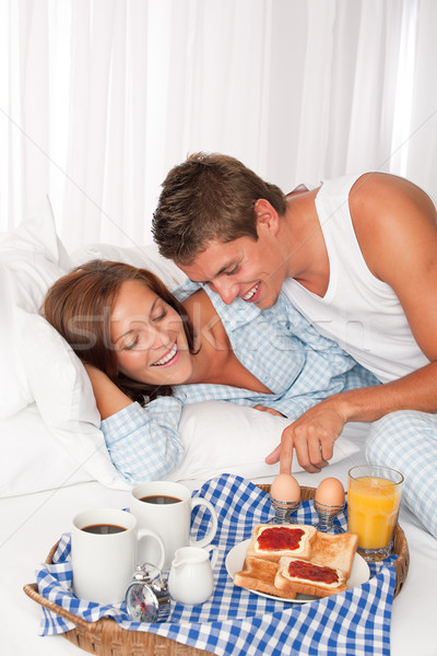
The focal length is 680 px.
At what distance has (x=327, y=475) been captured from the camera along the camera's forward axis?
4.86ft

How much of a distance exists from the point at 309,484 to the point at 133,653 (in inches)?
26.4

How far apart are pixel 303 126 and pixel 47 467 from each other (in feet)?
7.51

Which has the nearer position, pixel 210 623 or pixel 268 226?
pixel 210 623

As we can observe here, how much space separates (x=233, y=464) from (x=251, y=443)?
2.6 inches

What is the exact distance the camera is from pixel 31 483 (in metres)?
1.38

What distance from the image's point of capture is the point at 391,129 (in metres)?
3.53

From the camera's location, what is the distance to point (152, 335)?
165cm

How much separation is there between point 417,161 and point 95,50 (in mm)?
1909

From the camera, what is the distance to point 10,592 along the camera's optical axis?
994 mm

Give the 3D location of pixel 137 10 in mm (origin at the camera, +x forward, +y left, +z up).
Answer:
(2516, 300, 1169)

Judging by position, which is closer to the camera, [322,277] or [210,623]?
[210,623]

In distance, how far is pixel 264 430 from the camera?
62.0 inches

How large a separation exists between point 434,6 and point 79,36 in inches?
78.6

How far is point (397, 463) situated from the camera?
1.24 metres

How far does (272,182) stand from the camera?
10.3 ft

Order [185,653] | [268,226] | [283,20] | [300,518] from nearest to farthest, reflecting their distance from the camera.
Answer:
[185,653]
[300,518]
[268,226]
[283,20]

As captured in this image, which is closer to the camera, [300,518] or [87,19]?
[300,518]

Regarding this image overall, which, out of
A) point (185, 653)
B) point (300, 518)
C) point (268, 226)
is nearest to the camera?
point (185, 653)

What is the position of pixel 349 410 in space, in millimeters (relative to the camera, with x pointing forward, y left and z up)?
(1489, -285, -180)

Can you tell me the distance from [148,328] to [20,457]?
44cm

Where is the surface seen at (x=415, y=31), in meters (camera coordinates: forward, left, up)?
(3.51, -1.01, 1.52)

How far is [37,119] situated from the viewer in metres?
2.37
